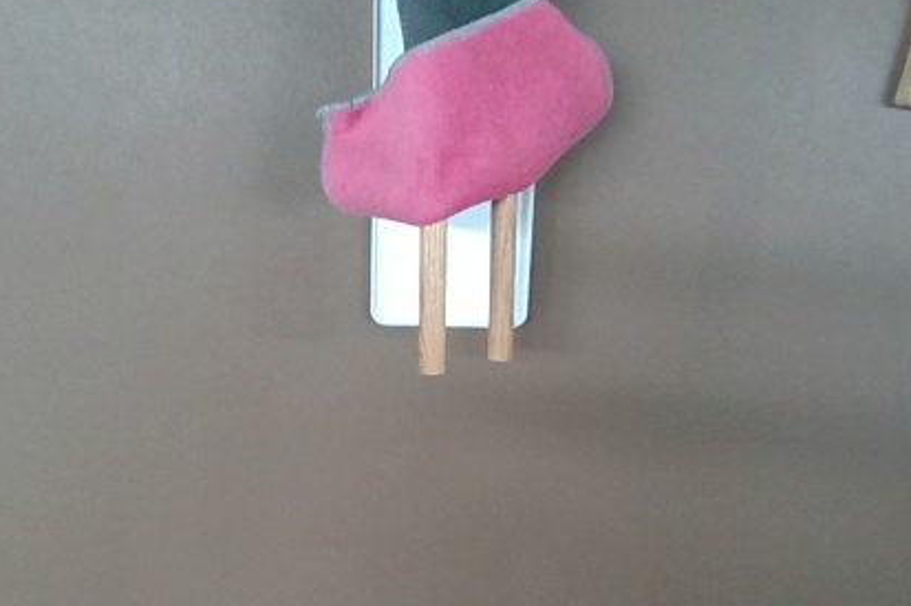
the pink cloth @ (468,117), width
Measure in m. 0.085
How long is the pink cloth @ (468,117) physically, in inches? 6.7
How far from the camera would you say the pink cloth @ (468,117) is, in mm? 435
